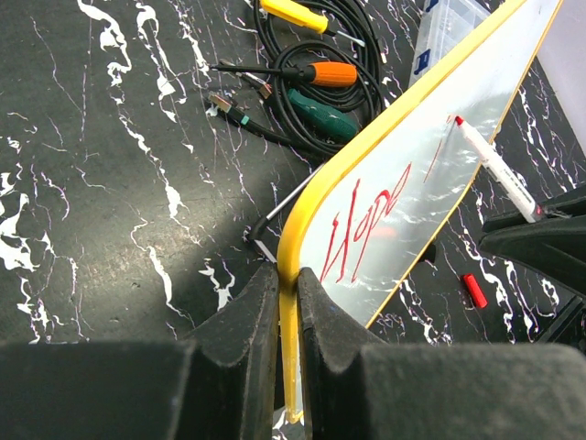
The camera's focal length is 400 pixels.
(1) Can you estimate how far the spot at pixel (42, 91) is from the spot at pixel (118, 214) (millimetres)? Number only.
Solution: 117
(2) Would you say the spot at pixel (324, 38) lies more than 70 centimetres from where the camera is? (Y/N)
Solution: N
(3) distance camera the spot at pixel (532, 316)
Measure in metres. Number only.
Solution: 0.539
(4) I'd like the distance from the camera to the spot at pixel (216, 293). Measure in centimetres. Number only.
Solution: 34.6
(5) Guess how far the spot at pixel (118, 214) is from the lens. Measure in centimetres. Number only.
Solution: 32.4
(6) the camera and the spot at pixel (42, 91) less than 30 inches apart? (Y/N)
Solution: Y
